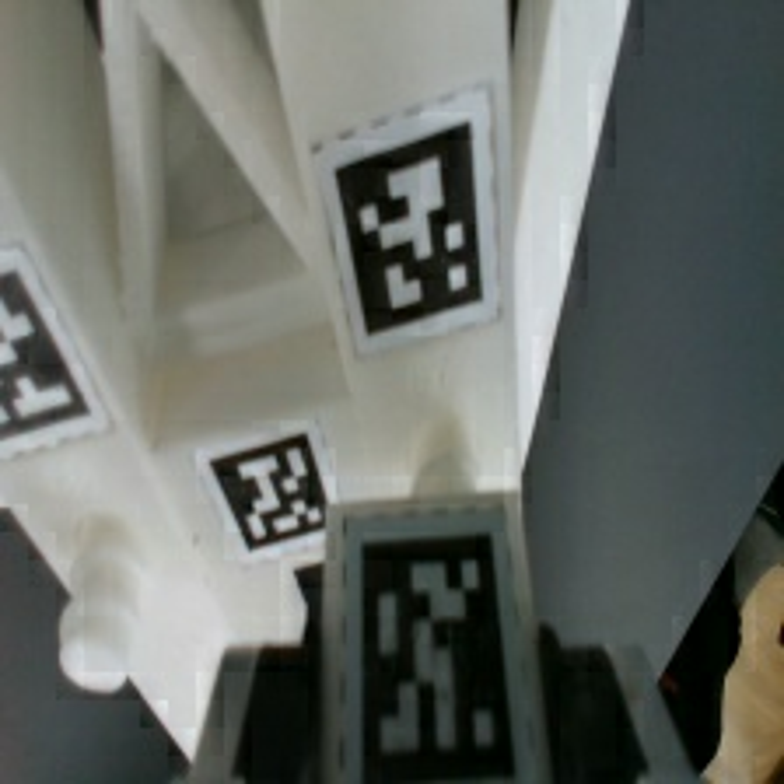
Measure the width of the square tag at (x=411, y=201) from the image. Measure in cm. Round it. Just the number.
3
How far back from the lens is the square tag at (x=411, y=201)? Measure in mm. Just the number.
88
